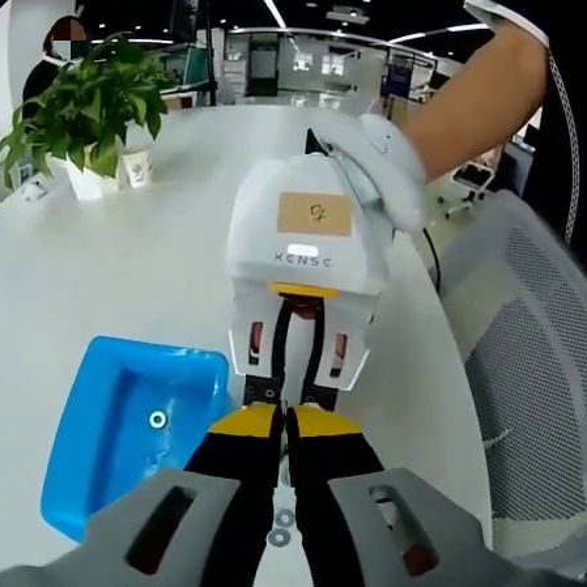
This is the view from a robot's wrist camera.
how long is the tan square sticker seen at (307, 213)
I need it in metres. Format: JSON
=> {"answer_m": 0.025}
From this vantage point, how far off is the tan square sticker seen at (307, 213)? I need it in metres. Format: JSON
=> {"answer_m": 0.094}
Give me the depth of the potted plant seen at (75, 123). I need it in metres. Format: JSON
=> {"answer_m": 0.322}
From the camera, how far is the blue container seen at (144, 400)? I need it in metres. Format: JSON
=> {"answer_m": 0.203}
